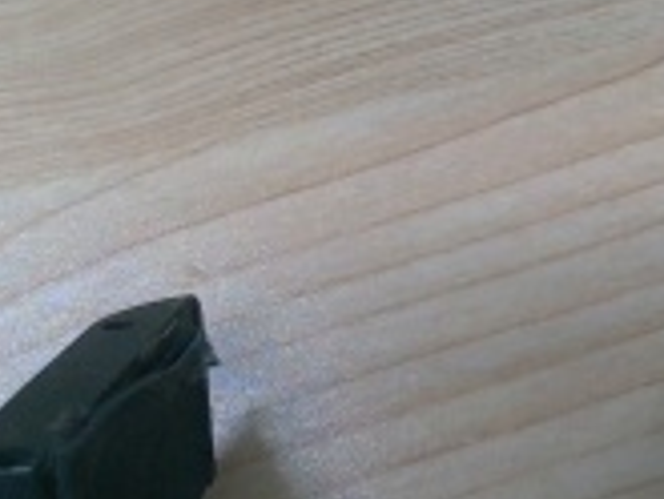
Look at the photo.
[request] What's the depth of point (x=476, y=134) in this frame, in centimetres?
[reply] Around 13.4 cm.
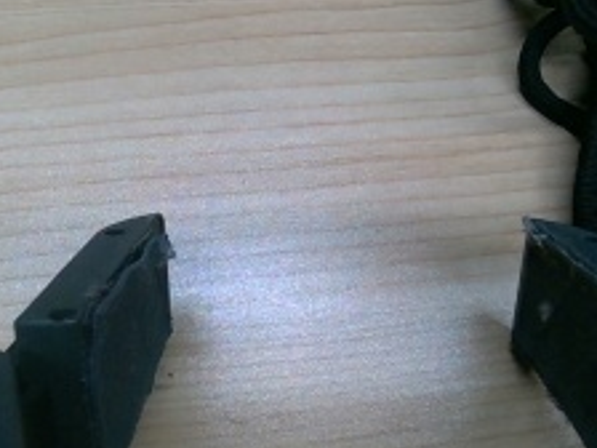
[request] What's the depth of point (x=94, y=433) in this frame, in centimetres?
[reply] Around 6.7 cm.
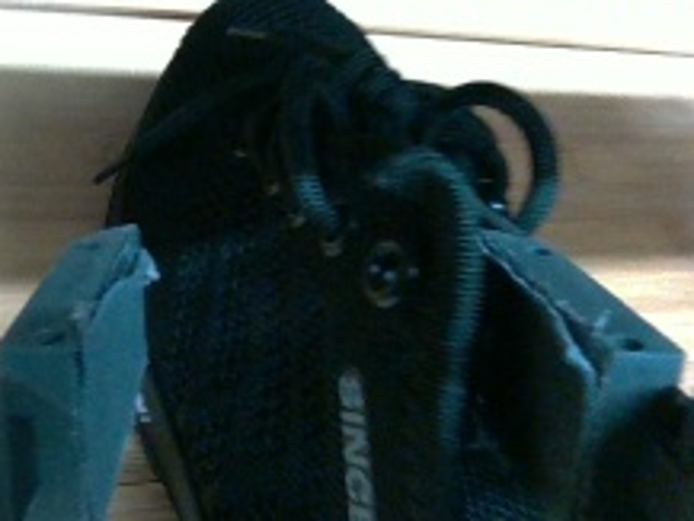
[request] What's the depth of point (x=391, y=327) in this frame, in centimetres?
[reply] Around 9.0 cm.
